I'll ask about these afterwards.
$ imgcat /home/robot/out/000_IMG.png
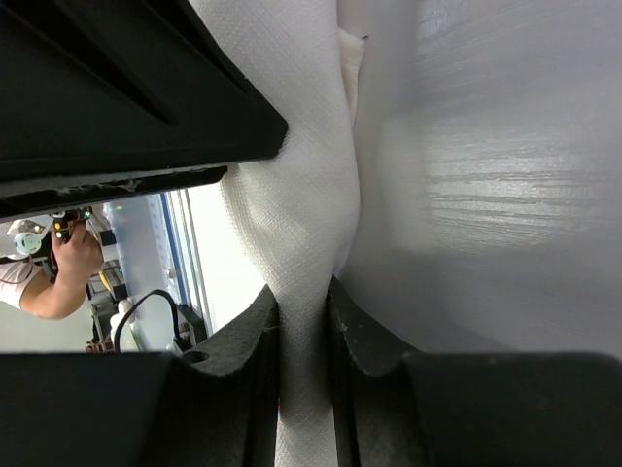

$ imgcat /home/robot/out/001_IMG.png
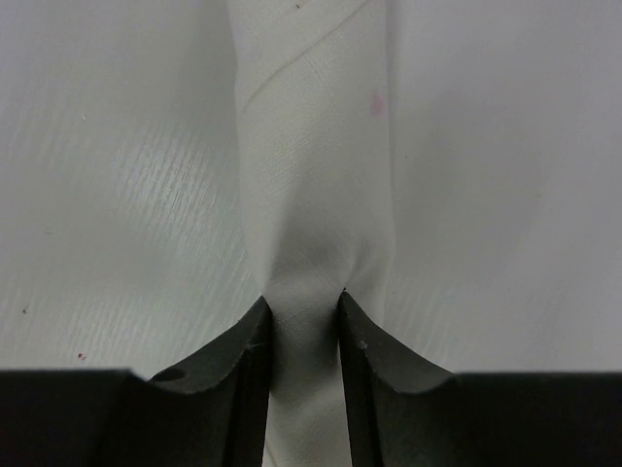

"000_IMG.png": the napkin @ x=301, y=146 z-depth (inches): 4.5
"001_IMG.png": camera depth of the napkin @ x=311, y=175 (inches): 5.0
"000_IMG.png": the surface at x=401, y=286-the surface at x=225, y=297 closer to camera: surface at x=401, y=286
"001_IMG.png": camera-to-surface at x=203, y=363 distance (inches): 2.9
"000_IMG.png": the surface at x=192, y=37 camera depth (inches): 3.5
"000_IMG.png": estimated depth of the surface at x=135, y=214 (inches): 19.5
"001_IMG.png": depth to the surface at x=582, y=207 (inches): 6.1
